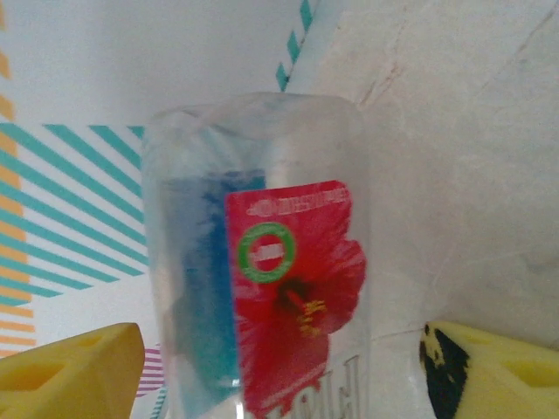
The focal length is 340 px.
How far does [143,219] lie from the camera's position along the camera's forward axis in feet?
0.49

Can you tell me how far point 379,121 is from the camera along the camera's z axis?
9.8cm

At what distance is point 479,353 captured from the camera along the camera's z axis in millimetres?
70

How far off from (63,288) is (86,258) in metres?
0.02

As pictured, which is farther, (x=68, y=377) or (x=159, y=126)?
(x=159, y=126)

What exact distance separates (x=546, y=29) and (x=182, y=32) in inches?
3.67

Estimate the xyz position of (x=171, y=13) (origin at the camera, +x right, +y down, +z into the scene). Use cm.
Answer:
(-3.1, -5.8, 10.0)

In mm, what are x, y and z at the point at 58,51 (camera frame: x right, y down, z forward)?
(-58, -43, 91)

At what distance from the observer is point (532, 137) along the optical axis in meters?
0.07

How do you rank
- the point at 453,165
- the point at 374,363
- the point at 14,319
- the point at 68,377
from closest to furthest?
1. the point at 68,377
2. the point at 453,165
3. the point at 374,363
4. the point at 14,319

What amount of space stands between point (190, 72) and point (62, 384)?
96 mm

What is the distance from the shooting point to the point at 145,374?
0.26 metres

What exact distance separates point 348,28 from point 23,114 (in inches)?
3.83

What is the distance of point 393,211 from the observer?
0.325 ft

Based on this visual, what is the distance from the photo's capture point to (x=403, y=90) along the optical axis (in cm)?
9.2

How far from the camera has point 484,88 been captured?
0.255 ft

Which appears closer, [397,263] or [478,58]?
[478,58]
